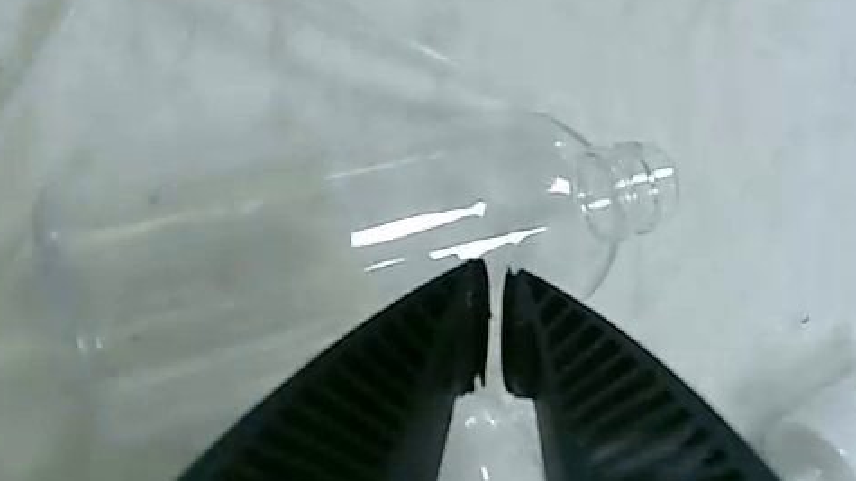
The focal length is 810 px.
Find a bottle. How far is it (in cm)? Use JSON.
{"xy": [195, 289], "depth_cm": 16.3}
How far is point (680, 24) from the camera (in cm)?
23.0
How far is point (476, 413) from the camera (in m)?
0.17
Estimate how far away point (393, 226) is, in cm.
18.2
